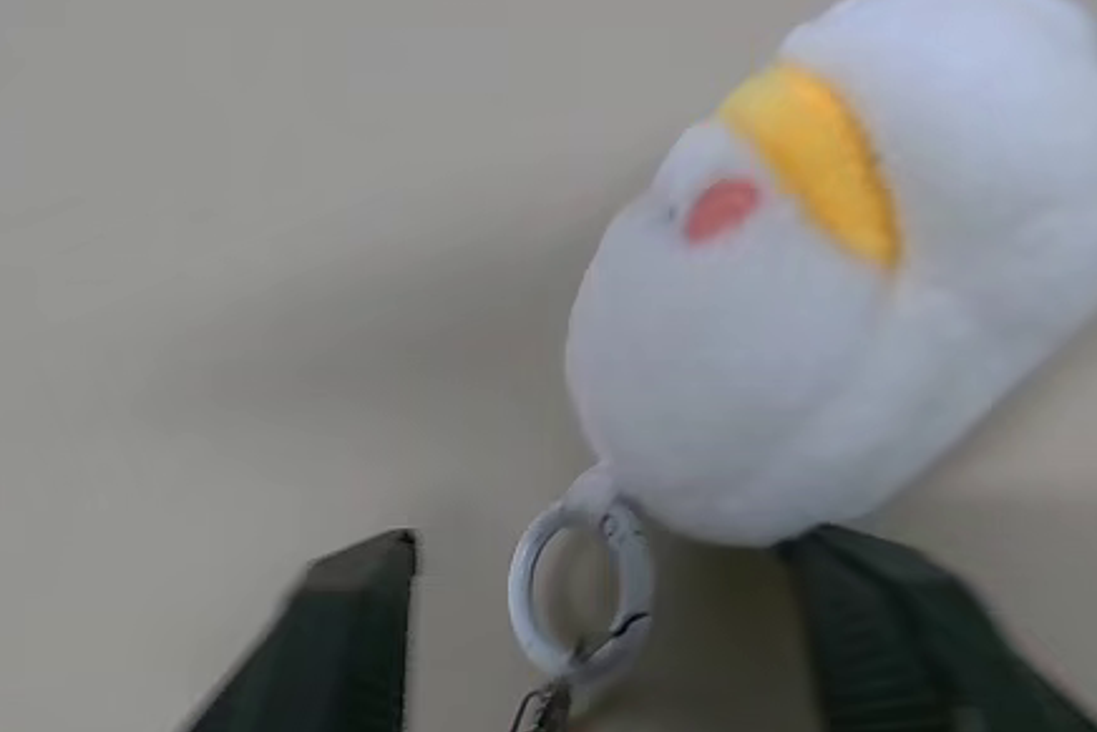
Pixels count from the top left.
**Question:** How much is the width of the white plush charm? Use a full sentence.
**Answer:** The span of the white plush charm from edge to edge is 1.7 in.

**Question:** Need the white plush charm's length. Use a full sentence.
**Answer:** At its longest, the white plush charm measures roughly 2.6 in.

